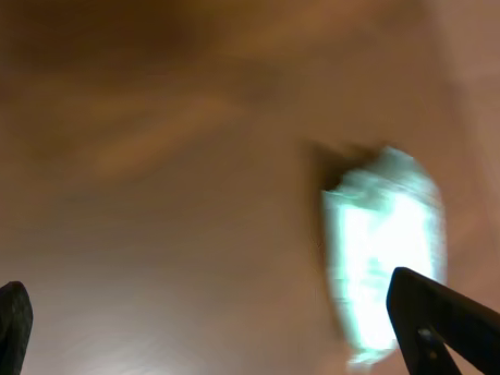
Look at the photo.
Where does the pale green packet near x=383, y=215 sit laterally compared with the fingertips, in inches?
To line the gripper up with the pale green packet near x=383, y=215, it needs to move 4.7 in to the right.
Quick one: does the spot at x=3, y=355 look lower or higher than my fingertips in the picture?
The spot at x=3, y=355 is lower in the picture.
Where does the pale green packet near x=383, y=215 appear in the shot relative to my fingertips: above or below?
The pale green packet near x=383, y=215 appears above the fingertips in the shot.
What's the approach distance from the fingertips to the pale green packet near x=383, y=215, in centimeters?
The forward offset of the pale green packet near x=383, y=215 from the gripper's fingertips along the gripper's axis is 12.7 cm.
